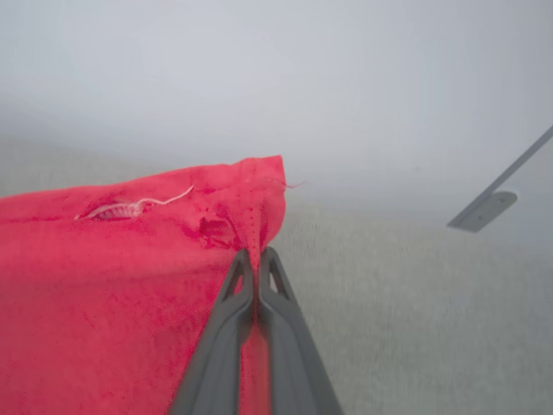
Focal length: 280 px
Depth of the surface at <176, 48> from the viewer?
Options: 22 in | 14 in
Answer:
14 in
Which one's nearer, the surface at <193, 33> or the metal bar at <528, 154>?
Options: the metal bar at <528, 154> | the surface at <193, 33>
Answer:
the surface at <193, 33>
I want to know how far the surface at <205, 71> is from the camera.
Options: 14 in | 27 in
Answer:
14 in
